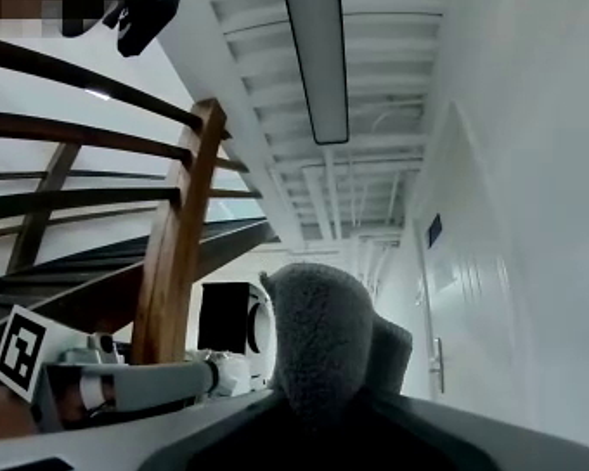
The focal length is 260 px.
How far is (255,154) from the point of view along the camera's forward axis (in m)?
1.907

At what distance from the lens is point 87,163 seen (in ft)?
7.780

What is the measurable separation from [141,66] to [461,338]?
103.14 inches

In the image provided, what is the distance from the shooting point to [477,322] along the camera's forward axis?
3.086 feet

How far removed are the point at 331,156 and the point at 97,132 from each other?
56.46 inches

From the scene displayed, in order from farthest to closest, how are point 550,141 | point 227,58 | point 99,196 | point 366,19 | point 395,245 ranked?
point 395,245 → point 227,58 → point 366,19 → point 99,196 → point 550,141

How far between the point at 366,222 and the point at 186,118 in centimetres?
220.3

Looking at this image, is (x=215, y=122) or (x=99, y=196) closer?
(x=99, y=196)

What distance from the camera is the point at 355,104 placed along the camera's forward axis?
1699 mm

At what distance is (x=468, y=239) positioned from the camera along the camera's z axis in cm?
105.1

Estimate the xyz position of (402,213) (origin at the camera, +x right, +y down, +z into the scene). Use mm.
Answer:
(1193, -254, 2746)

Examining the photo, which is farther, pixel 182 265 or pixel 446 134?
pixel 446 134

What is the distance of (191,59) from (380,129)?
1.340 m

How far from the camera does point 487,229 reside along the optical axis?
2.866 feet

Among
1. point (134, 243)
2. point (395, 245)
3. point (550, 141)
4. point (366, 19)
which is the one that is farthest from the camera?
point (395, 245)

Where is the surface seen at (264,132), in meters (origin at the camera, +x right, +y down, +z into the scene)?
(-0.243, -0.806, 1.995)

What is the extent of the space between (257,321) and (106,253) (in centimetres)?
142.9

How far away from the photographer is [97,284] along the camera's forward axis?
0.805m

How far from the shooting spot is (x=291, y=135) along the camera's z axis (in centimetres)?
204.3

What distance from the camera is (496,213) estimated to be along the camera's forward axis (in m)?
0.795

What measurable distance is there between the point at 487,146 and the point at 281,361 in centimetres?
112.5

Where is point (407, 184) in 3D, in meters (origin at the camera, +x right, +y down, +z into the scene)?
(1.071, -0.503, 2.340)

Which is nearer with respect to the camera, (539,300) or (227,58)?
(539,300)
